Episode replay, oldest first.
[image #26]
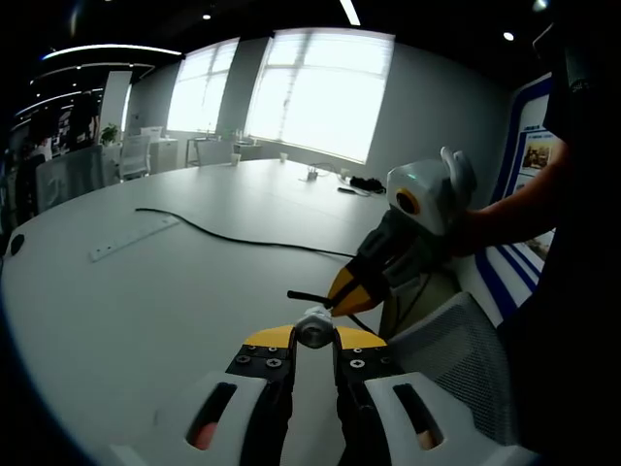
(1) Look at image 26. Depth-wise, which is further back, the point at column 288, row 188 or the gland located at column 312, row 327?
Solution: the point at column 288, row 188
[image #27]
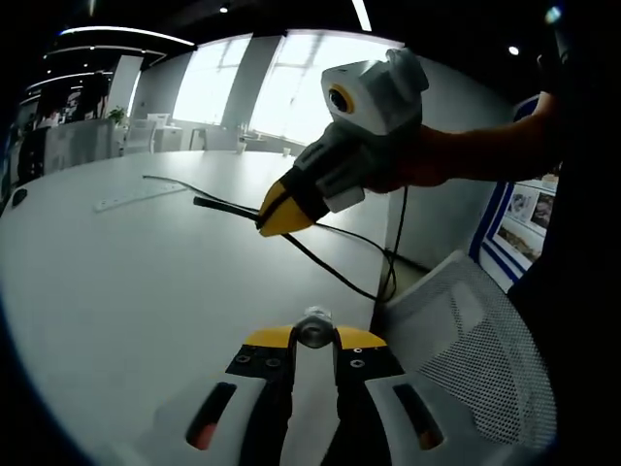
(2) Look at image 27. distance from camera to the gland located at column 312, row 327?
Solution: around 4.4 inches
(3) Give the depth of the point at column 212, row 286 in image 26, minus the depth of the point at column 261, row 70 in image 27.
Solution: -84.5 inches
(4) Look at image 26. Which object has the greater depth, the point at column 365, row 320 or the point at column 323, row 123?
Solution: the point at column 323, row 123
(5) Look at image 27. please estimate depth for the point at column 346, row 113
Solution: around 5.7 inches
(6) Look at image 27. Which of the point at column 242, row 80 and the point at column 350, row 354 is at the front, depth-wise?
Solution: the point at column 350, row 354
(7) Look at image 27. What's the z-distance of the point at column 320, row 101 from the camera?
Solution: around 93.2 inches
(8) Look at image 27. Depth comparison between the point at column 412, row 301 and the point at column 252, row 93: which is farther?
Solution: the point at column 252, row 93
